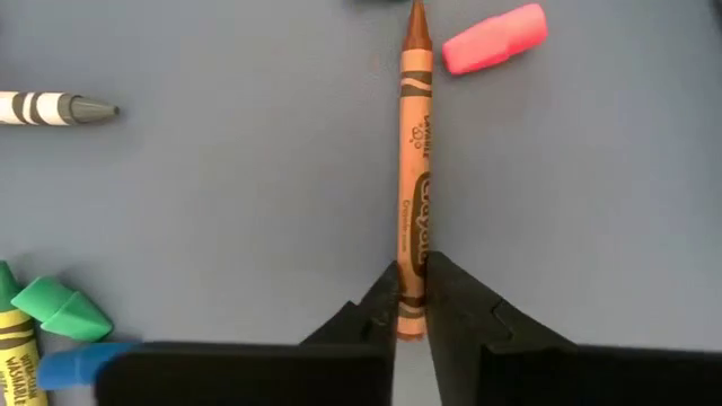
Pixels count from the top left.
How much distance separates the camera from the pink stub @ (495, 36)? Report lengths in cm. 9.0 cm
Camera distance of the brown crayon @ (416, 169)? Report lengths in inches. 3.8 in
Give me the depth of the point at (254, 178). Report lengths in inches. 4.1 in
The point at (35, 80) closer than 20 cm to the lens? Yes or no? yes
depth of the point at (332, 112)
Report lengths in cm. 10.1 cm
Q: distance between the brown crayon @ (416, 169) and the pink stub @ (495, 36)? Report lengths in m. 0.038 m
